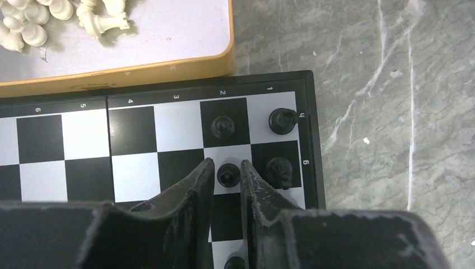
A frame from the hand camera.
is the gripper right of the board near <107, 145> yes
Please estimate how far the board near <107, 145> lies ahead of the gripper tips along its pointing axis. 0.017 m
